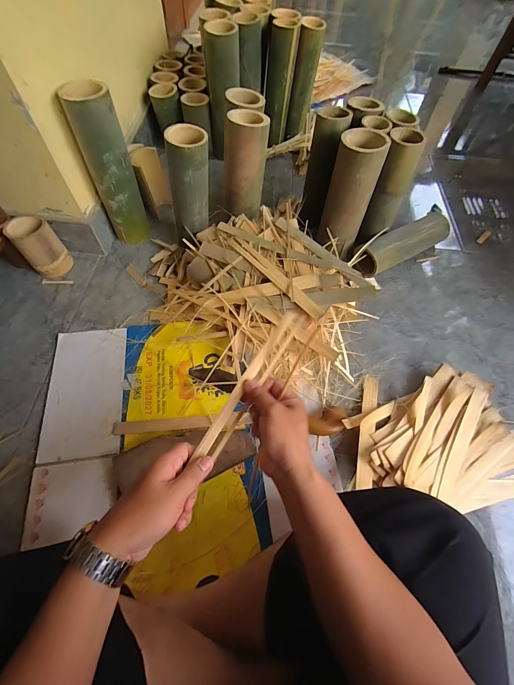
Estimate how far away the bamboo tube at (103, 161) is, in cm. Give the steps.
Edges: (77, 80), (144, 242)
Physical size ≈ 40.7 cm
Size in pixels = √((144 − 77)² + (242 − 80)²) = 175 px
Focal length ≈ 300 px
Depth = focal length × physical size ÷ size in pixels = 300 × 40.7 ÷ 175 = 69.8 cm
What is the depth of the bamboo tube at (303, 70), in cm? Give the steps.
Edges: (314, 16), (297, 134)
Physical size ≈ 36.7 cm
Size in pixels = √((314 − 297)² + (134 − 16)²) = 119 px
Depth = focal length × physical size ÷ size in pixels = 300 × 36.7 ÷ 119 = 92.5 cm
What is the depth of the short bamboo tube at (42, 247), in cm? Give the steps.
Edges: (13, 217), (64, 276)
Physical size ≈ 18.7 cm
Size in pixels = √((64 − 13)² + (276 − 217)²) = 78 px
Depth = focal length × physical size ÷ size in pixels = 300 × 18.7 ÷ 78 = 71.9 cm
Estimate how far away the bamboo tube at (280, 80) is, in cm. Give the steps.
Edges: (286, 15), (274, 145)
Physical size ≈ 40.1 cm
Size in pixels = √((286 − 274)² + (145 − 15)²) = 131 px
Depth = focal length × physical size ÷ size in pixels = 300 × 40.1 ÷ 131 = 91.8 cm
